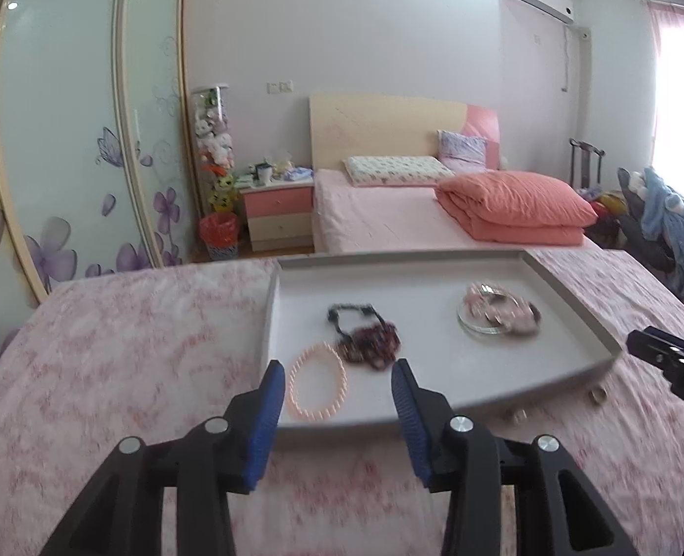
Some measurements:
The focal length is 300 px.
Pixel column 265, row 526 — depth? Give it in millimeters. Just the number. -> 130
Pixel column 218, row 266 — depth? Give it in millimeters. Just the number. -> 394
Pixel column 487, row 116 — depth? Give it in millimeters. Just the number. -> 1958
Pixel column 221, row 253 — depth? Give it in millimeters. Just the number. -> 1840
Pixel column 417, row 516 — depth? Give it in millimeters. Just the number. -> 135
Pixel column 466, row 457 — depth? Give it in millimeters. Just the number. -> 60
